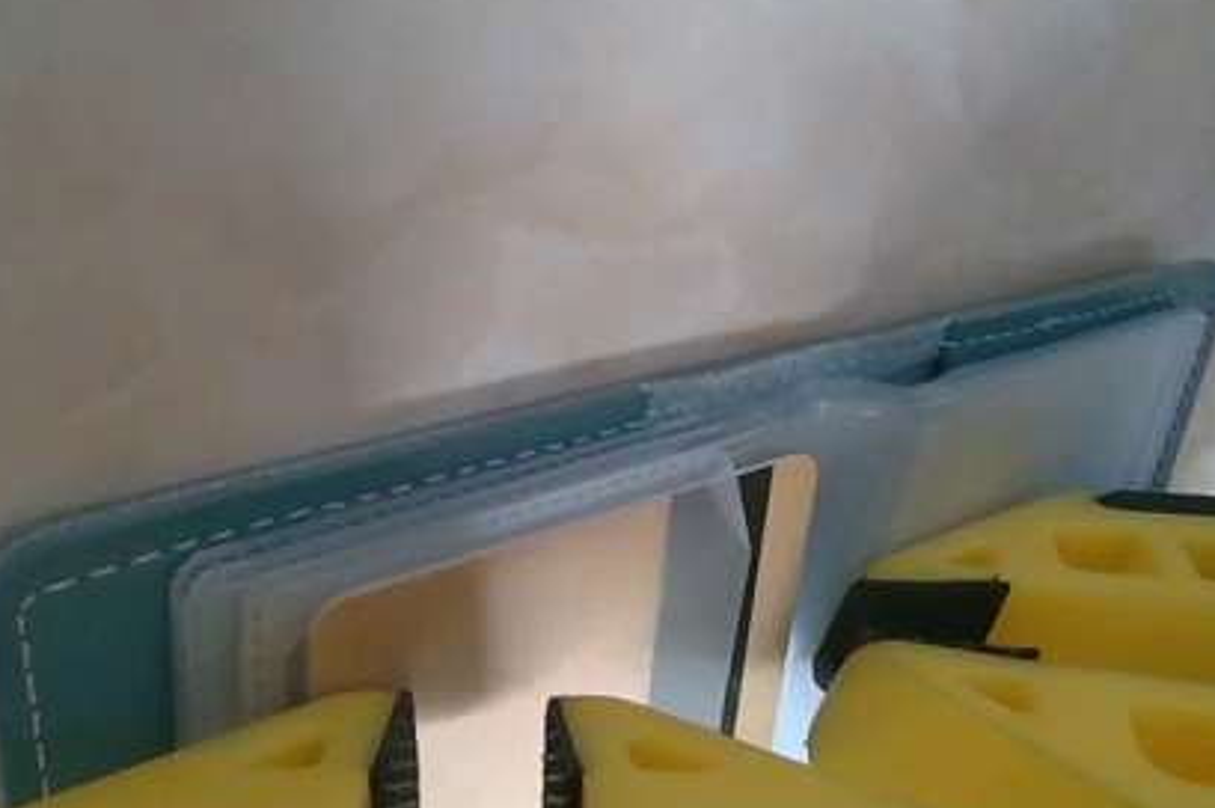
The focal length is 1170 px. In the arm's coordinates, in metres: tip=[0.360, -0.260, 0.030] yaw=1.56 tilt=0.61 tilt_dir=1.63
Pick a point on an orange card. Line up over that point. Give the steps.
Orange card: at (488, 625)
Where the gripper would land: (424, 692)
Error right in the picture: about 0.006 m
Error up in the picture: about 0.005 m
Picture right, in the arm's axes = (cos(yaw), sin(yaw)) = (cos(1.56), sin(1.56)) = (0.011, 1.000)
Picture up, in the arm's axes = (-sin(yaw), cos(yaw)) = (-1.000, 0.011)
Move = error right * picture right + error up * picture up = 0.006 * (0.011, 1.000) + 0.005 * (-1.000, 0.011) = (-0.005, 0.006) m
Goal = tip + move = (0.360, -0.260) + (-0.005, 0.006) = (0.355, -0.254) m
Distance to move = sqrt((-0.005)^2 + 0.006^2) = 0.008 m
Already lined up (within 0.02 m)? 0.008 < 0.02, so yes
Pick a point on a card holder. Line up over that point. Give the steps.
Card holder: at (87, 625)
Where the gripper would land: (424, 692)
Error right in the picture: about -0.026 m
Error up in the picture: about 0.017 m
Picture right, in the arm's axes = (cos(yaw), sin(yaw)) = (cos(1.56), sin(1.56)) = (0.011, 1.000)
Picture up, in the arm's axes = (-sin(yaw), cos(yaw)) = (-1.000, 0.011)
Move = error right * picture right + error up * picture up = -0.026 * (0.011, 1.000) + 0.017 * (-1.000, 0.011) = (-0.017, -0.026) m
Goal = tip + move = (0.360, -0.260) + (-0.017, -0.026) = (0.343, -0.286) m
Distance to move = sqrt((-0.017)^2 + (-0.026)^2) = 0.031 m
Already lined up (within 0.02 m)? 0.031 >= 0.02, so no
